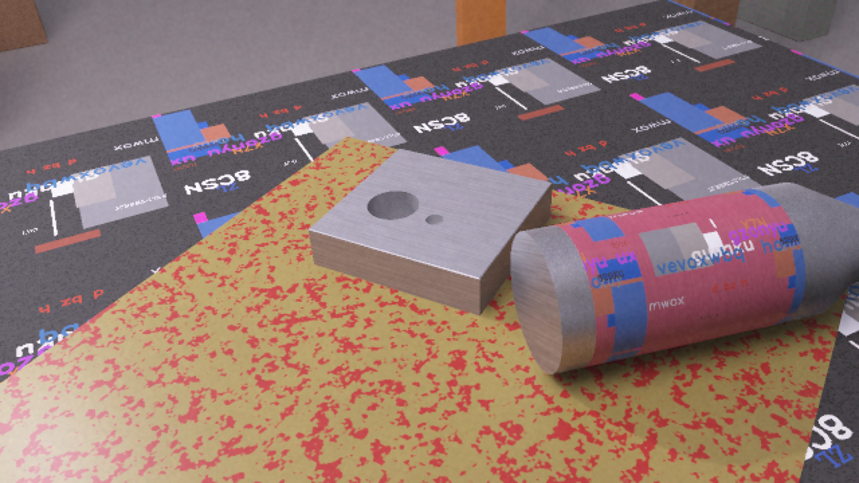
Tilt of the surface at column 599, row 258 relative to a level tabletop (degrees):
25°
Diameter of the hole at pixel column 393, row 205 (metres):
0.03m
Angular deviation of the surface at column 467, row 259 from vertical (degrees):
90°
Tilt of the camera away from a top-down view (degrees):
54°
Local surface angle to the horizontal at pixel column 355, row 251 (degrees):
90°
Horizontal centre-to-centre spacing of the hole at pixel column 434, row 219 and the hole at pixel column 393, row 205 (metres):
0.03m
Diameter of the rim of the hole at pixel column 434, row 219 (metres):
0.01m
